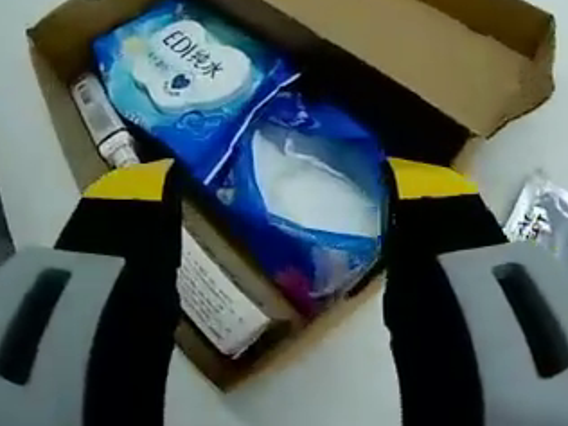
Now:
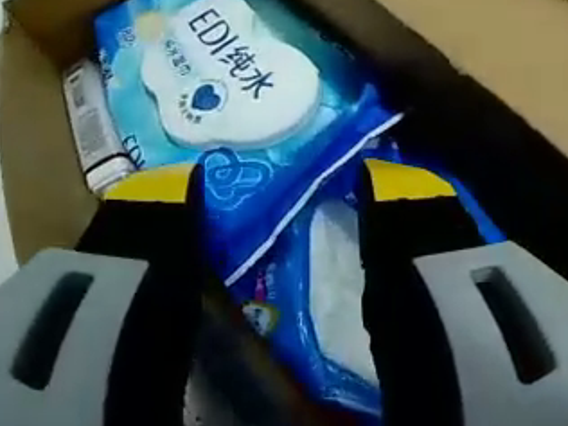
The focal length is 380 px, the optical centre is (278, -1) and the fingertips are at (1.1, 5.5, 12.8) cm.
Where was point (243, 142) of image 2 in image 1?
[207, 103]
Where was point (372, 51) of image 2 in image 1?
[282, 42]
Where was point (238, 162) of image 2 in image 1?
[204, 117]
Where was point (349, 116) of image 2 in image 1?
[268, 78]
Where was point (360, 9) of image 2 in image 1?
[276, 21]
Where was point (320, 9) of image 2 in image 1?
[249, 23]
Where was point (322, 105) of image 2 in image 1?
[255, 78]
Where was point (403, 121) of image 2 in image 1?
[301, 77]
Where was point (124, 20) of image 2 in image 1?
[115, 42]
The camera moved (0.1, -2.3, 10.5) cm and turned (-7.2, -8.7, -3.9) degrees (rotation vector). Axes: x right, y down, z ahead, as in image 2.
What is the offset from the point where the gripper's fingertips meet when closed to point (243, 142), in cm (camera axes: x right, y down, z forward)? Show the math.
In image 1: (207, 103)
Lens distortion: small
Corrected for the turn = (207, 103) rotated by (7.2, 8.7, 3.9) degrees = (262, 49)
Parallax in y = 49 − 142 = -93 px
Pixels from centre = 49 − (-1) = 50 px
Depth = (focal length × move down − pixels from centre × move ahead) ÷ parallax = (380 × (-2.3) − 50 × 10.5) ÷ (-93) = (-874 − 525) ÷ (-93) = -1399 ÷ (-93) = 15.0 cm
Right of the camera ≈ -1.5 cm
Down from the camera ≈ 6.0 cm
From the fingertips = (right, down, depth) − fingertips = (-1.5, 6.0, 15.0) − (1.1, 5.5, 12.8) = (-2.6, 0.5, 2.2) cm
Is that point where the fingertips would close? no
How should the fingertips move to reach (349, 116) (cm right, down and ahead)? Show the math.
In image 1: (268, 78)
Lens distortion: small
Corrected for the turn = (268, 78) rotated by (7.2, 8.7, 3.9) degrees = (322, 31)
Parallax in y = 31 − 116 = -85 px
Pixels from centre = 31 − (-1) = 32 px
Depth = (focal length × move down − pixels from centre × move ahead) ÷ parallax = (380 × (-2.3) − 32 × 10.5) ÷ (-85) = (-874 − 336) ÷ (-85) = -1210 ÷ (-85) = 14.2 cm
Right of the camera ≈ 2.8 cm
Down from the camera ≈ 4.6 cm
From the fingertips = (right, down, depth) − fingertips = (2.8, 4.6, 14.2) − (1.1, 5.5, 12.8) = (1.7, -0.9, 1.4) cm
Is that point where the fingertips would close? maybe
